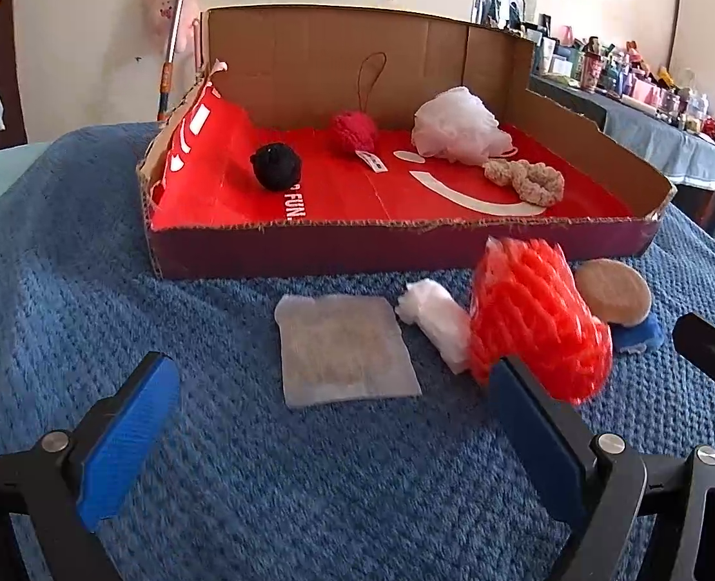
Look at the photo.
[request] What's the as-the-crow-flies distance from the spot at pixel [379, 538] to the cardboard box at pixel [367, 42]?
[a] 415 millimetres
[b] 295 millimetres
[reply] a
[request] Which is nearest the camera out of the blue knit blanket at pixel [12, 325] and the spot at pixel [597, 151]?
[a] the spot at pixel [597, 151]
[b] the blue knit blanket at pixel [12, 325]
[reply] b
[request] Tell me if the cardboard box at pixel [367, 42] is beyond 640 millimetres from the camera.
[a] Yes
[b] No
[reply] b
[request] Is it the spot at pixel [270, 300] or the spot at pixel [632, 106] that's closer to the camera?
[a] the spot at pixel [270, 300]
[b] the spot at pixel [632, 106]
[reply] a
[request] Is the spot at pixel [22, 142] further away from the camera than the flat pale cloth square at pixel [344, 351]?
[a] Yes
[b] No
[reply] a
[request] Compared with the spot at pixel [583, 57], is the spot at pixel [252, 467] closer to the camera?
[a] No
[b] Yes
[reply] b
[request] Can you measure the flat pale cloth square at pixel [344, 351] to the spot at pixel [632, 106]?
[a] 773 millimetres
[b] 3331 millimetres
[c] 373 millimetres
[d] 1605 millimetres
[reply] d
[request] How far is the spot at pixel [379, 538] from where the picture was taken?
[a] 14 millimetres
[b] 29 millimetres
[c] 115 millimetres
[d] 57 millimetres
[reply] c
